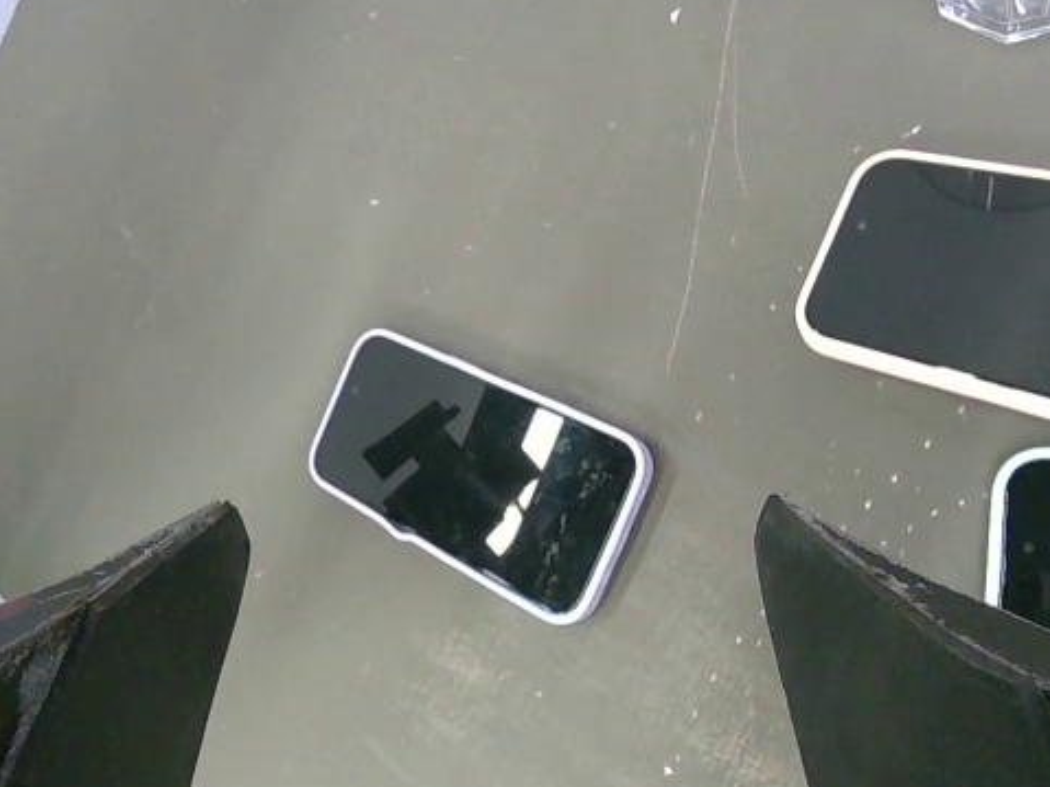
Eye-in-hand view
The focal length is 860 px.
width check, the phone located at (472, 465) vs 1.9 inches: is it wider yes
